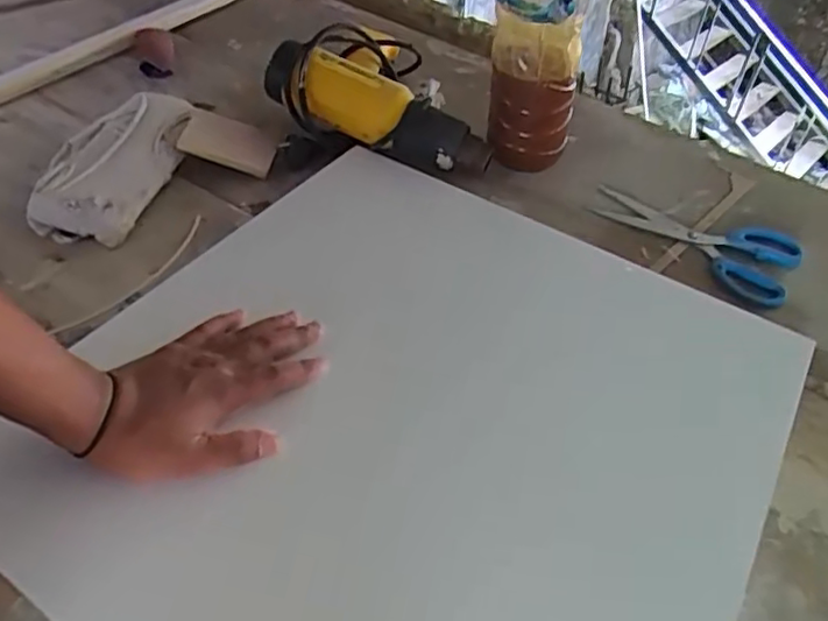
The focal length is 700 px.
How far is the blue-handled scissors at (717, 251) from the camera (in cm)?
67.8
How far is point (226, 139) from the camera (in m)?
0.705
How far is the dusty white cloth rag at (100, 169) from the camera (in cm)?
67.5
